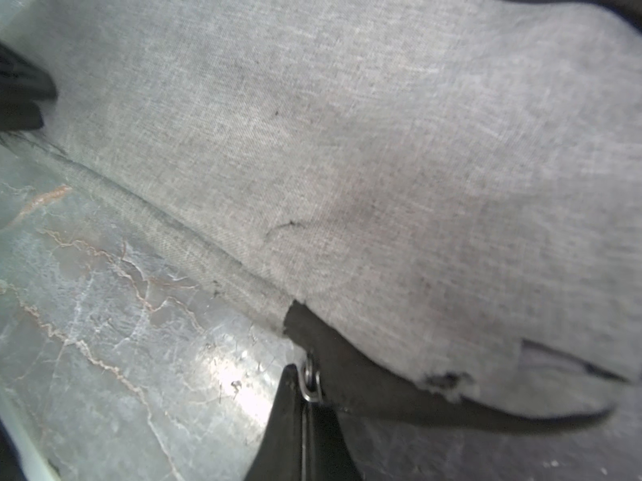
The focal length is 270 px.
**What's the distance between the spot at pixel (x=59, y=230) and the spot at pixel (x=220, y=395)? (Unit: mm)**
Somewhere around 125 mm.

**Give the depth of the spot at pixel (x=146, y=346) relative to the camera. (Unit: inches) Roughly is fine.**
The camera is 5 in from the spot at pixel (x=146, y=346).

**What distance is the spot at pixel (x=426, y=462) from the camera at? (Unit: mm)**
Roughly 94 mm from the viewpoint.

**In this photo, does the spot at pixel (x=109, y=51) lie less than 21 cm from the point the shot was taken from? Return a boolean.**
true

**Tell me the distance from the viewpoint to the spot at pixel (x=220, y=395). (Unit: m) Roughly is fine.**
The camera is 0.11 m from the spot at pixel (x=220, y=395).

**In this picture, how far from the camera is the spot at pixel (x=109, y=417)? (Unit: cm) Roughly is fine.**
Estimated at 11 cm.

